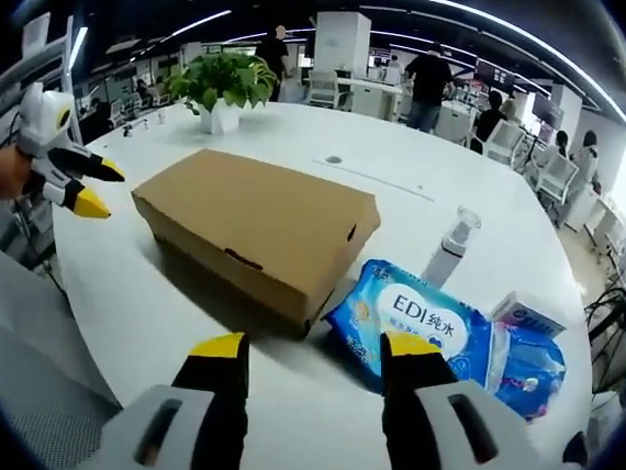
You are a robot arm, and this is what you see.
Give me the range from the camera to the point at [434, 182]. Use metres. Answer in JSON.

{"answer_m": 0.498}

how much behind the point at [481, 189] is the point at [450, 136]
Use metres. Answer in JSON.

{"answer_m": 1.838}

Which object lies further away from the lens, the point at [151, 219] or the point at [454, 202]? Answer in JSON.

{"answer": "point at [454, 202]"}

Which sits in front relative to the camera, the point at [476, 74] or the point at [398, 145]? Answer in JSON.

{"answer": "point at [398, 145]"}

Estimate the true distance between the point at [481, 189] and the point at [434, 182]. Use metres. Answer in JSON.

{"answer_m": 0.174}

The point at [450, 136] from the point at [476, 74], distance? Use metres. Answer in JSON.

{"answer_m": 1.023}

